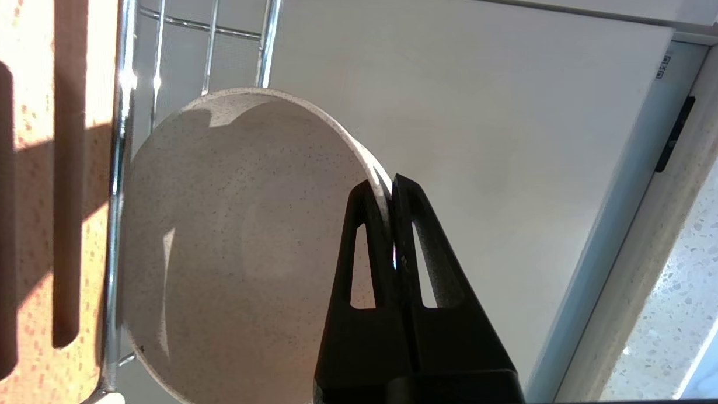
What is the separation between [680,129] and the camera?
25.4cm

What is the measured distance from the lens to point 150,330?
0.152 metres

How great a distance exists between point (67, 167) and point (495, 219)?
0.240m

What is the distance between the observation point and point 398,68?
0.264 m

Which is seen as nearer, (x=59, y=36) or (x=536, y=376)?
(x=59, y=36)

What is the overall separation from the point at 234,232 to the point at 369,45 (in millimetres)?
169

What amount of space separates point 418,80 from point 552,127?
0.095 m

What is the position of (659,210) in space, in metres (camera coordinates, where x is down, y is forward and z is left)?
(0.006, 0.249, -0.201)

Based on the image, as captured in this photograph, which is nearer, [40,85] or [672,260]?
[40,85]

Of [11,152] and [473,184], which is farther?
[473,184]

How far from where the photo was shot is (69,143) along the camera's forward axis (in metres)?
0.109

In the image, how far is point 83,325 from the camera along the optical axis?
0.127 meters

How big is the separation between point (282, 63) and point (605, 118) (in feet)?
0.743

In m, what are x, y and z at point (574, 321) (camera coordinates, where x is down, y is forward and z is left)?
(0.098, 0.305, -0.177)

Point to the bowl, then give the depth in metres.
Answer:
[241, 251], 0.177 metres

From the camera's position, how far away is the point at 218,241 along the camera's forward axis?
174 millimetres

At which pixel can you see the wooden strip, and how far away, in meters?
[44,216], 0.107 meters

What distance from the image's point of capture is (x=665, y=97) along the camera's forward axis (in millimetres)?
260

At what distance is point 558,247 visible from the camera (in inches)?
10.22
